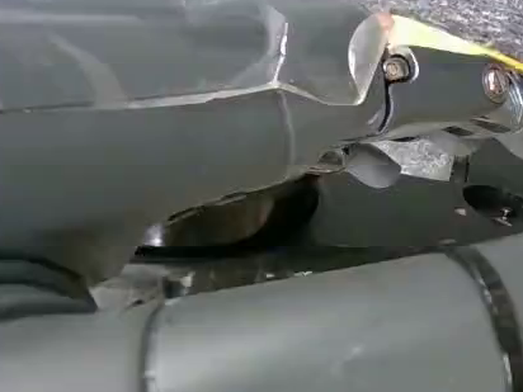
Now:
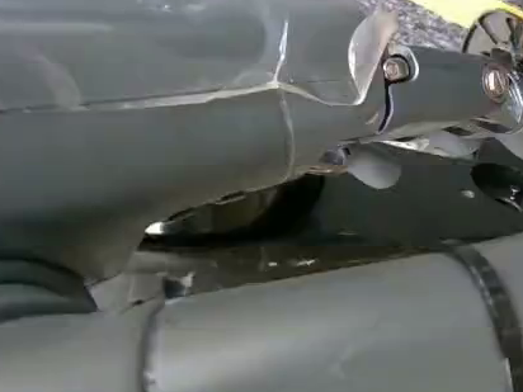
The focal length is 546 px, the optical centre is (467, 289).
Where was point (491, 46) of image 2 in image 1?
hidden
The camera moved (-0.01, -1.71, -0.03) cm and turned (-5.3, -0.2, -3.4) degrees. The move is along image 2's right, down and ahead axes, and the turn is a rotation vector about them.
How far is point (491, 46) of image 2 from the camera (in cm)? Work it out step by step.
In image 1: hidden, so can't triangulate
Estimated depth ≈ 63.3 cm
